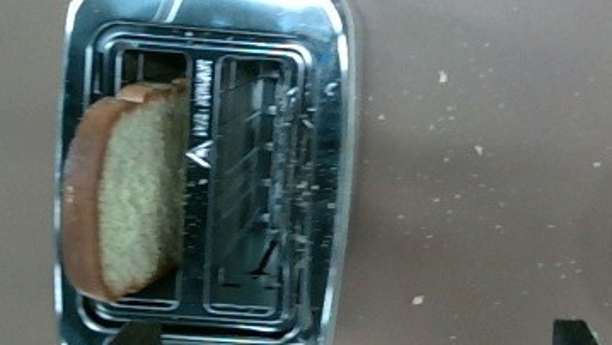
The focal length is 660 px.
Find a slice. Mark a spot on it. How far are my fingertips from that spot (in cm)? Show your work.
Where the fingertips would meet: pixel (359, 334), depth: about 16.4 cm
Slice: pixel (125, 169), depth: about 32.1 cm
Ahead = object depth - fingertip depth = 32.1 - 16.4 = 15.7 cm
Right of the fingertips: about -12.4 cm
Down from the fingertips: about -2.0 cm
Total distance = sqrt(ahead^2 + right^2 + down^2) = sqrt(15.7^2 + (-12.4)^2 + (-2.0)^2) = 20.1 cm
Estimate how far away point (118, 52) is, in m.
0.342
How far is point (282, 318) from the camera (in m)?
0.356
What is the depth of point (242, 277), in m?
0.362
